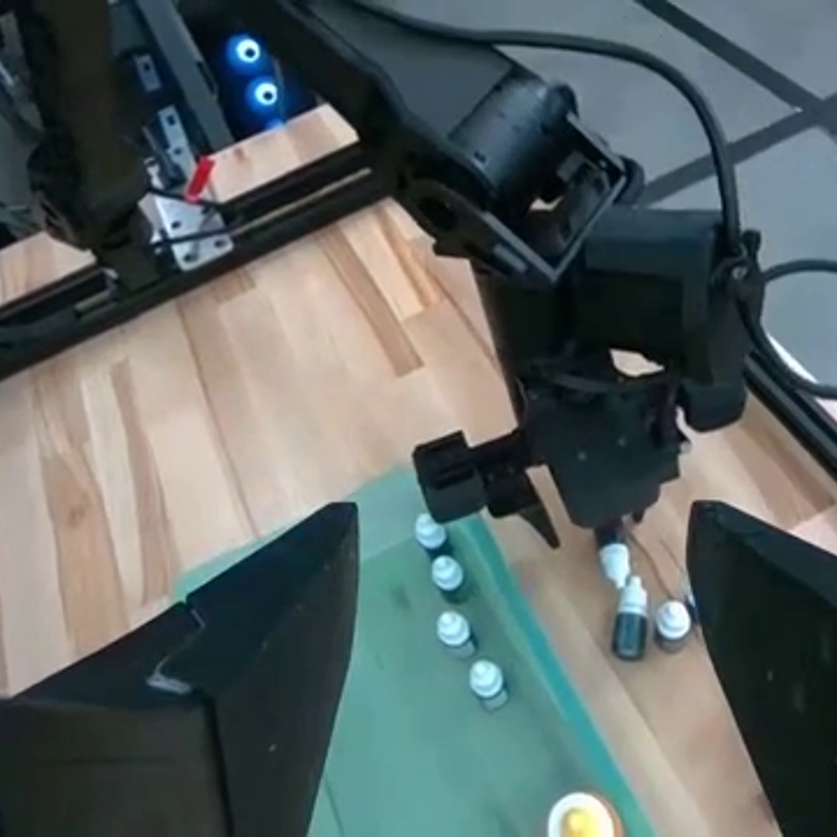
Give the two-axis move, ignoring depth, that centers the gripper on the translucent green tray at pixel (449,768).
Needs 0.021 m to the left and 0.280 m down to point at the translucent green tray.
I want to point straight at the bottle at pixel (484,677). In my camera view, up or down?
That's a move down.
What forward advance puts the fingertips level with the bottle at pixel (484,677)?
0.236 m from the fingertips.
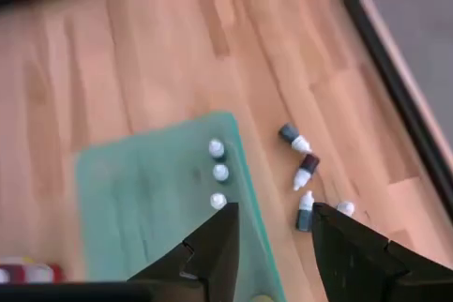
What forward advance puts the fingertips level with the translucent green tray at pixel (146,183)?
0.266 m from the fingertips.
